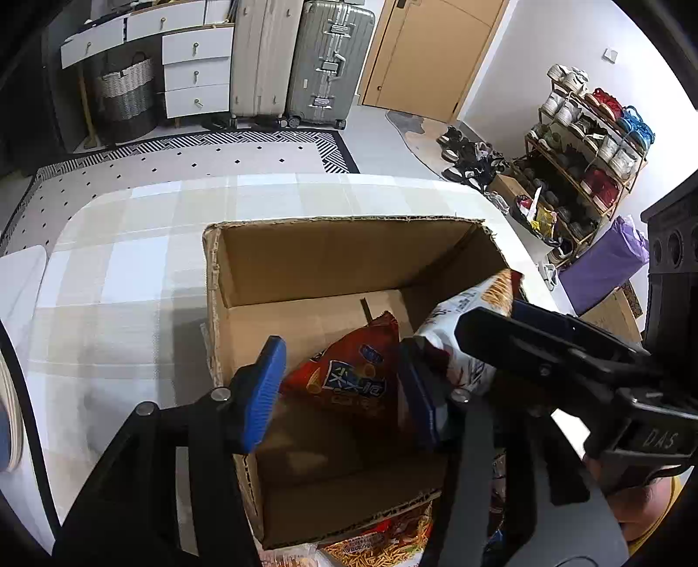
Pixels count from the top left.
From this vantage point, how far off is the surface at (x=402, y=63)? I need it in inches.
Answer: 67.1 in
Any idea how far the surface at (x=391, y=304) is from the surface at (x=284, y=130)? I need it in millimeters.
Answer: 1567 mm
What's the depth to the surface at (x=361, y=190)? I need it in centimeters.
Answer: 36.6 cm
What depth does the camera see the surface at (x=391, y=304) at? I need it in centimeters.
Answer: 26.0 cm
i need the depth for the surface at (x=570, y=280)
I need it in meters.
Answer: 1.253 m
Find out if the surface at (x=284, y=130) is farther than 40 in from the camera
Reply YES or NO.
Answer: YES
